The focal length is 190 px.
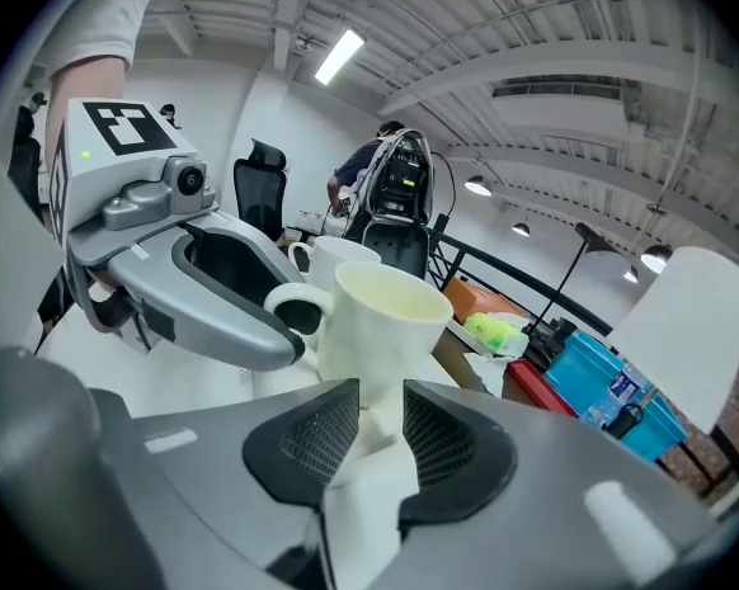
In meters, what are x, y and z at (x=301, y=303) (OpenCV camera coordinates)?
(-0.038, 0.005, 0.105)

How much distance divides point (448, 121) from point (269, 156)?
3363 mm

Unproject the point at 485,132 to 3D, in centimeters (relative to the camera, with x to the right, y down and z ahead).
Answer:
(200.0, -283.1, 236.3)

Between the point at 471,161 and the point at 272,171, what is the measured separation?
3.877 metres

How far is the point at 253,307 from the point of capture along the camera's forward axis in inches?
3.24

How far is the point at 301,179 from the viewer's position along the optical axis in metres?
3.044

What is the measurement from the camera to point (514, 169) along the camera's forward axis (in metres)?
2.899

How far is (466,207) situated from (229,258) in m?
5.426

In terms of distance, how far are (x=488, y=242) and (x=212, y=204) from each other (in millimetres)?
6134

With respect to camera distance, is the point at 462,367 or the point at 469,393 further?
the point at 462,367

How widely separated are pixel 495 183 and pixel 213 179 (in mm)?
6223

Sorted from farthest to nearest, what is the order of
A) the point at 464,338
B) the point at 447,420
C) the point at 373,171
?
the point at 373,171
the point at 464,338
the point at 447,420

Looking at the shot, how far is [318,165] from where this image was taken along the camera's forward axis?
3.020 m

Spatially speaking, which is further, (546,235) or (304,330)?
(546,235)

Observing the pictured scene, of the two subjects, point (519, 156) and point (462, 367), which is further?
point (519, 156)

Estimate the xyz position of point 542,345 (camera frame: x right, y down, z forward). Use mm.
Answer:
(657, 202, 565)

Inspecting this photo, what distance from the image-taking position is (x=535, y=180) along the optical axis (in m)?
2.840

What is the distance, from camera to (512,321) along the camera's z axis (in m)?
0.366

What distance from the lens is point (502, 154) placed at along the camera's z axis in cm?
250.1

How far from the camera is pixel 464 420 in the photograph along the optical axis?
0.199 ft

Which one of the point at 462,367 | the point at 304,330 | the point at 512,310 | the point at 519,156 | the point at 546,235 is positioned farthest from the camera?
the point at 546,235

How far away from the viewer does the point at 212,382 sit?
16.5 centimetres

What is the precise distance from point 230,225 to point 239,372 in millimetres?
166
